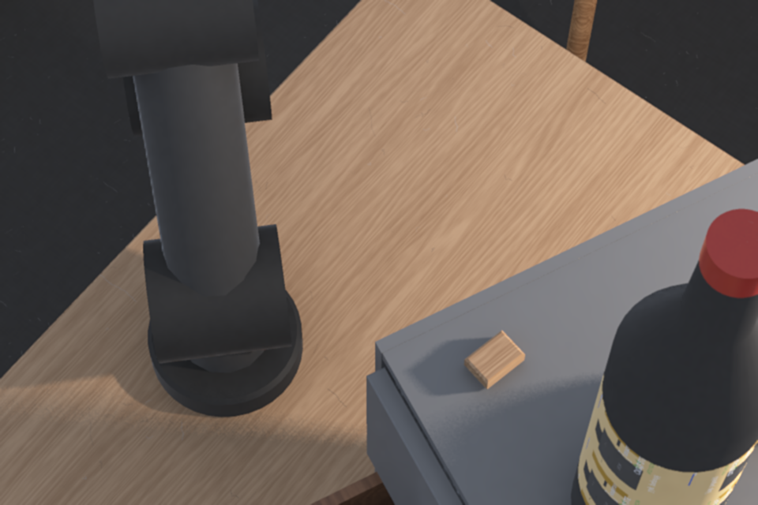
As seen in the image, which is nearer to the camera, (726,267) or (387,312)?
(726,267)

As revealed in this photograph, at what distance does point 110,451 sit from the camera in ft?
5.158

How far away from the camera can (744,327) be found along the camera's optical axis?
29.59 inches

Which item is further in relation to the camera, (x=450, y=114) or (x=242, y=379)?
(x=450, y=114)

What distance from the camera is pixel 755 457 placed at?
0.996 meters

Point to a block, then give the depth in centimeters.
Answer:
(494,359), 101.0 centimeters

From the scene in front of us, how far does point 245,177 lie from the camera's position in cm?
142.0

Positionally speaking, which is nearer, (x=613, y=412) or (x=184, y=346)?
(x=613, y=412)

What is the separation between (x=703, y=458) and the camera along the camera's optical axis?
818 mm

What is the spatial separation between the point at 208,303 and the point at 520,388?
0.502 metres

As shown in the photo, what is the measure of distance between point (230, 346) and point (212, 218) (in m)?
0.125

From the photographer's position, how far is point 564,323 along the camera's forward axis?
103.0 centimetres

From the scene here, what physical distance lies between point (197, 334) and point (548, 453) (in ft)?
1.753

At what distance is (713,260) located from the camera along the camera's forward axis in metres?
0.712

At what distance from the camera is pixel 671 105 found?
2.592 meters

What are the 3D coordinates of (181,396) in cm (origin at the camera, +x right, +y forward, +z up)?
(-16.5, 156.6, -12.0)

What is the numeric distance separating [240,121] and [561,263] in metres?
0.416

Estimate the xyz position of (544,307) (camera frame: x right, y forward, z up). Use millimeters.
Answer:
(91, 1035, -30)
